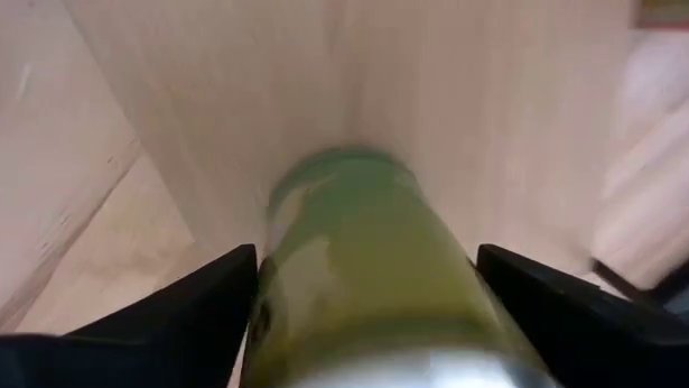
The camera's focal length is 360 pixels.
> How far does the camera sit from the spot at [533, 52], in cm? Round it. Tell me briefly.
From the lens, the spot at [533, 52] is about 15 centimetres away.
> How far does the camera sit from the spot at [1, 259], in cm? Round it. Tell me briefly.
From the lens, the spot at [1, 259] is about 17 centimetres away.
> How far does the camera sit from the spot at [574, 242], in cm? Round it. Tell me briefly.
From the lens, the spot at [574, 242] is about 21 centimetres away.
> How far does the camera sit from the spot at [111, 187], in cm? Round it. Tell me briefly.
From the lens, the spot at [111, 187] is about 17 centimetres away.
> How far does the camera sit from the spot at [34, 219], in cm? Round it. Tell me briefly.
From the lens, the spot at [34, 219] is about 17 centimetres away.
